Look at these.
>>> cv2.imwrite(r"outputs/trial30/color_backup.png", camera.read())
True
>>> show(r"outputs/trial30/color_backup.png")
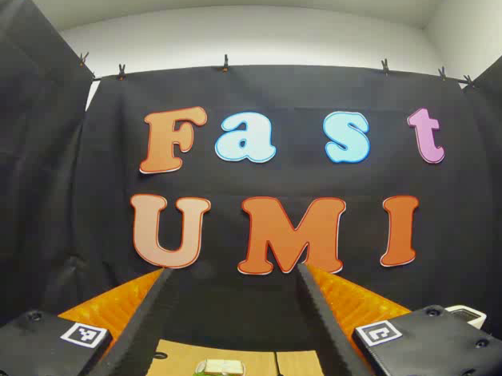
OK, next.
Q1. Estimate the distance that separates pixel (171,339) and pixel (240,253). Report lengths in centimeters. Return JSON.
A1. {"answer_cm": 49.9}

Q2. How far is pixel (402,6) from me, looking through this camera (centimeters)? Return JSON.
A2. {"answer_cm": 150.9}

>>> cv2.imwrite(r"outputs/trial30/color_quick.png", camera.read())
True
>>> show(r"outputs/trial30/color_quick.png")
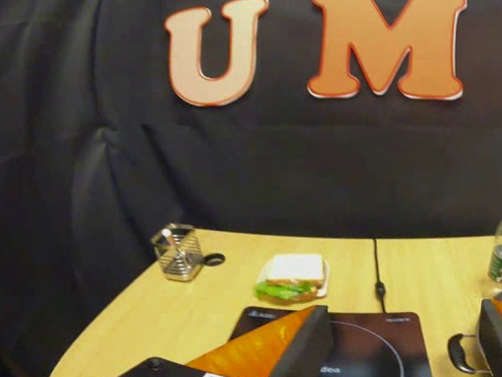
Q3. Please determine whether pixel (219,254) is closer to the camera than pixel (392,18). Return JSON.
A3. {"answer": false}

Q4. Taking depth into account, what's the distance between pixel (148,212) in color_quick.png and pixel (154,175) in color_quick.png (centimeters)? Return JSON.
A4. {"answer_cm": 15.8}

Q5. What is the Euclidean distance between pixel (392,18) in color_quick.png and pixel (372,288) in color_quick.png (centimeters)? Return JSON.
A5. {"answer_cm": 63.2}

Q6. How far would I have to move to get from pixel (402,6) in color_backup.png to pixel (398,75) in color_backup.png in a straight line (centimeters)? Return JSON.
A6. {"answer_cm": 168.7}

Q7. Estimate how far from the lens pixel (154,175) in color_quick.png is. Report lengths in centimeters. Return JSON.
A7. {"answer_cm": 97.8}

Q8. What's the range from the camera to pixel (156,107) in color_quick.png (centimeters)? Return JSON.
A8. {"answer_cm": 87.3}

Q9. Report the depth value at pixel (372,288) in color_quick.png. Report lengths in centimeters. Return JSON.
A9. {"answer_cm": 54.0}

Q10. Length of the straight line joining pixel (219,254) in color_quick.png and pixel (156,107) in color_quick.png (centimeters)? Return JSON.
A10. {"answer_cm": 48.4}

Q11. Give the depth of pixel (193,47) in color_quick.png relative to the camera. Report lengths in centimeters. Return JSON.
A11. {"answer_cm": 75.6}

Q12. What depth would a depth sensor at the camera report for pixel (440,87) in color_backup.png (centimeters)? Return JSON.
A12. {"answer_cm": 86.0}

